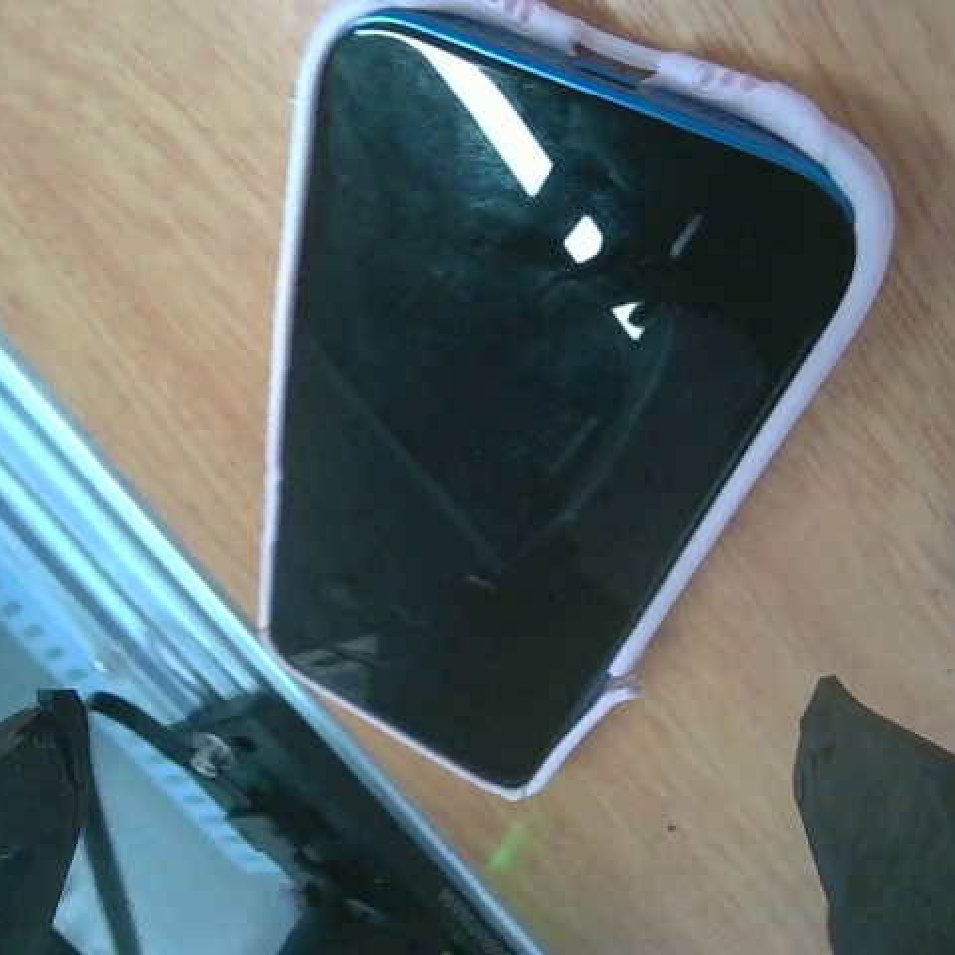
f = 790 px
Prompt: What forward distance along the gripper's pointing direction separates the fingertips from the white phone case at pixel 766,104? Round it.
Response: The white phone case at pixel 766,104: 0.02 meters.

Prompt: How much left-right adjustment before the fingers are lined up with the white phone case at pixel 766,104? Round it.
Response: 0.03 meters right, more or less.

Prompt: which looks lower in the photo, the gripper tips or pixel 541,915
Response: Pixel 541,915 is lower in the photo.

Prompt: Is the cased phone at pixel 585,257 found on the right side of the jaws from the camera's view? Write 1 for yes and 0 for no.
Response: 1

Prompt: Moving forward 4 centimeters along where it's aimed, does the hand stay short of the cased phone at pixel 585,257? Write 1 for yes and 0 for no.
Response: 0

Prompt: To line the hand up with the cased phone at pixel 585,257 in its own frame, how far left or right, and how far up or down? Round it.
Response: Move the gripper 0.02 meters right and 0.05 meters up.

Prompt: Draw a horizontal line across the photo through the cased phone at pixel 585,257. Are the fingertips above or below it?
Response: The fingertips appear below the cased phone at pixel 585,257 in the photo.

